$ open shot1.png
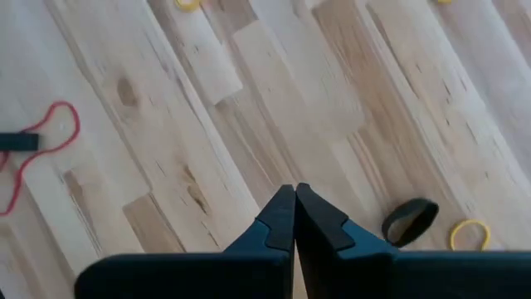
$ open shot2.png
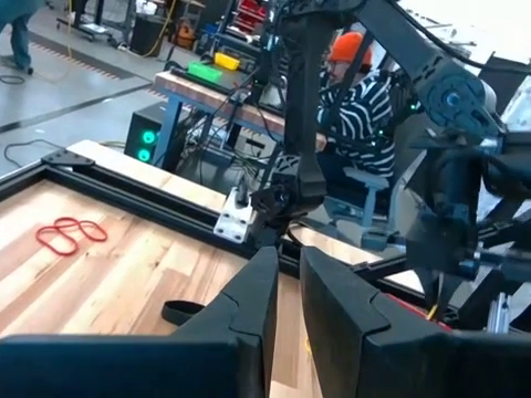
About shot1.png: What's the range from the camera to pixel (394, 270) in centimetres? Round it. 4 cm
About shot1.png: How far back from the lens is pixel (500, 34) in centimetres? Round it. 23 cm
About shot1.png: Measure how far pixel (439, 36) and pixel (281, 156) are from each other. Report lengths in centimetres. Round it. 18 cm
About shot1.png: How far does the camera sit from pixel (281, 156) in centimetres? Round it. 26 cm
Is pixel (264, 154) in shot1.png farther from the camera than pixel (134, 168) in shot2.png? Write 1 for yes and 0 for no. 0
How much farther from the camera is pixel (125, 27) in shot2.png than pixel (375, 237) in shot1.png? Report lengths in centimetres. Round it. 516 cm
